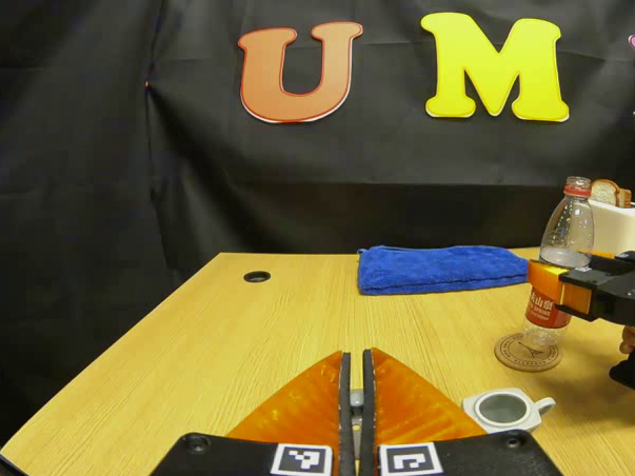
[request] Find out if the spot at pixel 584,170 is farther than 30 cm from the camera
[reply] Yes.
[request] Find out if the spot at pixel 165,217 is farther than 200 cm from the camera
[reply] No.
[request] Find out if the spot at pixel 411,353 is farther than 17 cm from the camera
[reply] Yes.
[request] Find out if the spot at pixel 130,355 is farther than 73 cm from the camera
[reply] No.
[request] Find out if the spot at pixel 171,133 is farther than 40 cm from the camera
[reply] Yes.
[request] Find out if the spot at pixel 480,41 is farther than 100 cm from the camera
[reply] No.
